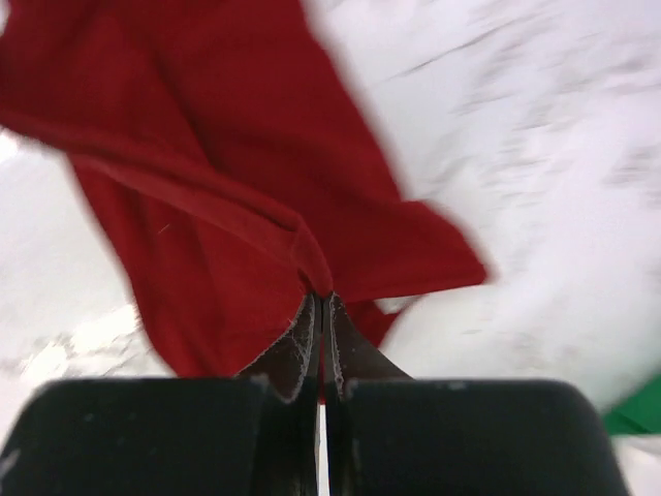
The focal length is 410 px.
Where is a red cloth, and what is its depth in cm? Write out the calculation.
Pixel: (230, 167)
Edges: (108, 236), (337, 77)
Span in the image = √((337 - 108)² + (236 - 77)²) = 279 px
Physical span ≈ 17.7 cm
Depth = focal length × physical span / span in the image = 410 × 17.7 / 279 = 26.0 cm
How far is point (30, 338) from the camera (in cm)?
24.9
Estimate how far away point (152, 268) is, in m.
0.257
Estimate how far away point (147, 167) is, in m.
0.233
